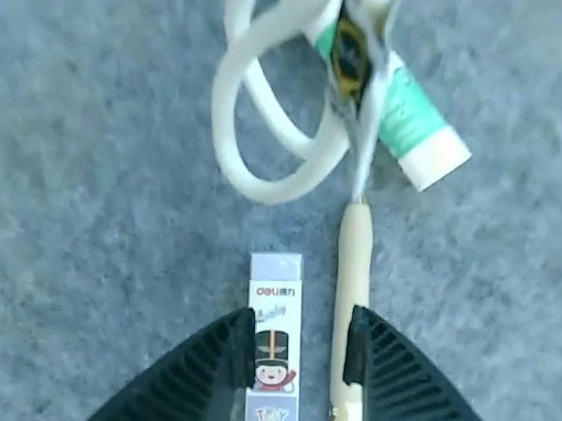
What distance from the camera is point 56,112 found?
17.5 centimetres

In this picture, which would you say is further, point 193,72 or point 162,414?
point 193,72

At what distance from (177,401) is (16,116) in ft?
0.421

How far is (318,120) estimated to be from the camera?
17.4 cm

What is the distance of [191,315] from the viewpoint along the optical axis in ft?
0.540

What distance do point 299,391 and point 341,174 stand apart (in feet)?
0.243

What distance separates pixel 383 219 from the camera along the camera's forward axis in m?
0.169

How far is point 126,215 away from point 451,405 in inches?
4.72

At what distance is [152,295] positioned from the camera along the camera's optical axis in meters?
0.166

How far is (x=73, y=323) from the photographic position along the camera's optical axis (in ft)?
0.540

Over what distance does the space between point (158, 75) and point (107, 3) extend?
0.105 ft

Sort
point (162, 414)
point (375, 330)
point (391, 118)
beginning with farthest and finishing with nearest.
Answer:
point (391, 118), point (375, 330), point (162, 414)

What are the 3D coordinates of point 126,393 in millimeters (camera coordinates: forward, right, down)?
(93, -29, 34)

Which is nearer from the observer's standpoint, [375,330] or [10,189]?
[375,330]

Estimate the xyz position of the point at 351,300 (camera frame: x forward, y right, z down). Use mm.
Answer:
(160, 23, 29)

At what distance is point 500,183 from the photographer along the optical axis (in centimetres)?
17.1

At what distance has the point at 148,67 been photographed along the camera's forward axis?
0.581 feet
